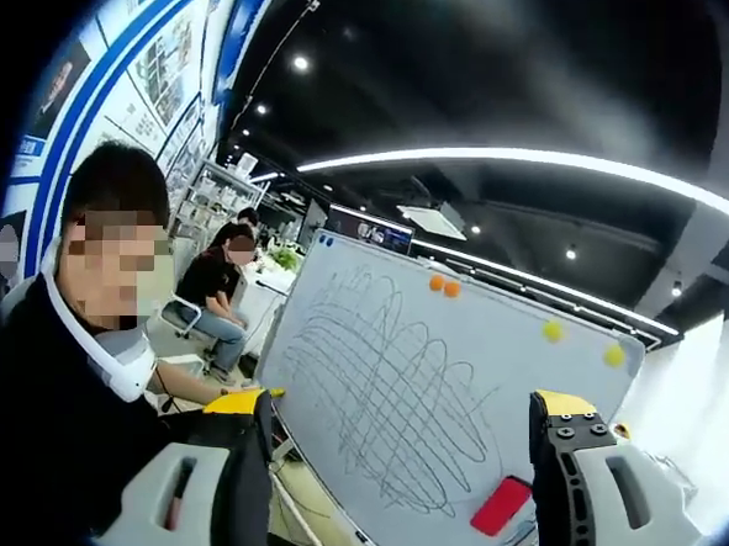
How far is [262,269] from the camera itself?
2.743m

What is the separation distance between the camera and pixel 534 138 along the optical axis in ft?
5.304

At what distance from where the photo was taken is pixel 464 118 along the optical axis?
6.338 ft

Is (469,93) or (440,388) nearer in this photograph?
(440,388)

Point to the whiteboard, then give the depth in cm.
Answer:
(347,301), 60.4 cm

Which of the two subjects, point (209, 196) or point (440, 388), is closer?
point (440, 388)

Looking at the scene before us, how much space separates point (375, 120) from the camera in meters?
2.585

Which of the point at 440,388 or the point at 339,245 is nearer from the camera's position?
the point at 440,388

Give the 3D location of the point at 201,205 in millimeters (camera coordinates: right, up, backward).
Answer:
(-2896, 1191, -3826)

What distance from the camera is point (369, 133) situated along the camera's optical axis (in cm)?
286.7

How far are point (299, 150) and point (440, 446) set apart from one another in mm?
4591

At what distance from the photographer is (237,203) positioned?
4.205 metres

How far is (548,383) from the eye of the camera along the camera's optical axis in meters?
0.249

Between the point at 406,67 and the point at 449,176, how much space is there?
1.650 m

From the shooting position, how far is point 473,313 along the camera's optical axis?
377mm

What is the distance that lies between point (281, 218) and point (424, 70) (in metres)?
4.042

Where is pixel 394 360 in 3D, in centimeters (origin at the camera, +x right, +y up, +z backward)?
(5.3, -16.2, -46.1)

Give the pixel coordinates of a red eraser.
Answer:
(502, 505)

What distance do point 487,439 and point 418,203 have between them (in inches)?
142.37
